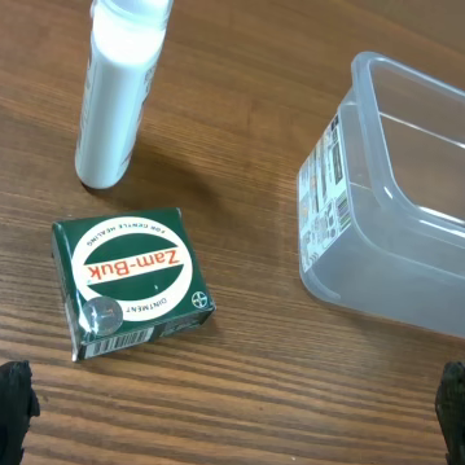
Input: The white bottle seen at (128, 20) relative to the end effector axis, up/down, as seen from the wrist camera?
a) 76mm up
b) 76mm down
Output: a
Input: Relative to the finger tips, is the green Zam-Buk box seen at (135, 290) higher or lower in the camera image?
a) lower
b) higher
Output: b
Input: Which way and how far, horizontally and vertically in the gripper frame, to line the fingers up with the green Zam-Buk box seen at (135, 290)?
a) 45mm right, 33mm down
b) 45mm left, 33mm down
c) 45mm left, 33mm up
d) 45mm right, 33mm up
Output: b
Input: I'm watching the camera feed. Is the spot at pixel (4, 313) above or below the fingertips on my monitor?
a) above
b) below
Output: a
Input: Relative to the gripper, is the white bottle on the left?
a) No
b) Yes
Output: b
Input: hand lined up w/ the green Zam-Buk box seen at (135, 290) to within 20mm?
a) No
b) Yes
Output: a
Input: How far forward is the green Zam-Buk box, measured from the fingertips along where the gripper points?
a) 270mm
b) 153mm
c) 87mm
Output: c
